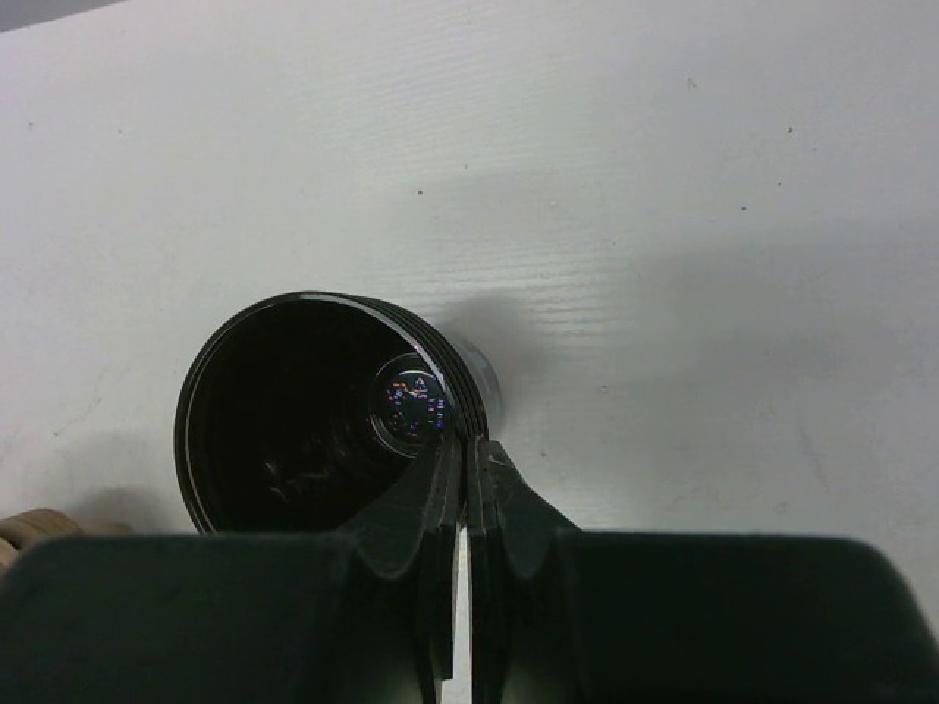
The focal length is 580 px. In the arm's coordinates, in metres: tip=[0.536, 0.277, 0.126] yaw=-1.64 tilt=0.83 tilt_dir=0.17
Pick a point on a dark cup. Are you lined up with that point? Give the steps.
Dark cup: at (314, 396)
Going straight down, the gripper lands at: (458, 420)
Offset right in the picture ≈ -0.061 m
Offset up in the picture ≈ -0.001 m
Picture right, in the arm's axes = (cos(yaw), sin(yaw)) = (cos(-1.64), sin(-1.64)) = (-0.069, -0.998)
Picture up, in the arm's axes = (-sin(yaw), cos(yaw)) = (0.998, -0.069)
Move = offset right × picture right + offset up × picture up = -0.061 × (-0.069, -0.998) + (-0.001) × (0.998, -0.069) = (0.003, 0.061) m
Goal = tip + move = (0.536, 0.277) + (0.003, 0.061) = (0.539, 0.338) m
Length of the move = √(0.003² + 0.061²) = 0.061 m
Lined up (within 0.02 m)? 0.061 ≥ 0.02, so no
